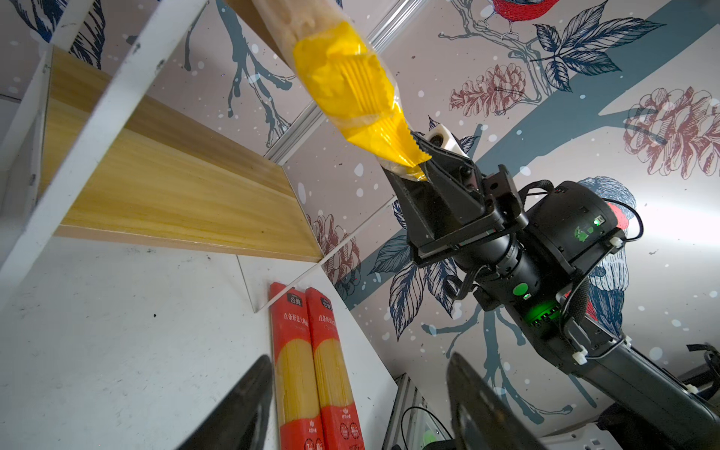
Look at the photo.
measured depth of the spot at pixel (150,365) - 28.2 centimeters
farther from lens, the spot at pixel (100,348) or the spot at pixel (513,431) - the spot at pixel (100,348)
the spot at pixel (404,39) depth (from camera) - 68.7 centimeters
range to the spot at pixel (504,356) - 62.5 centimeters
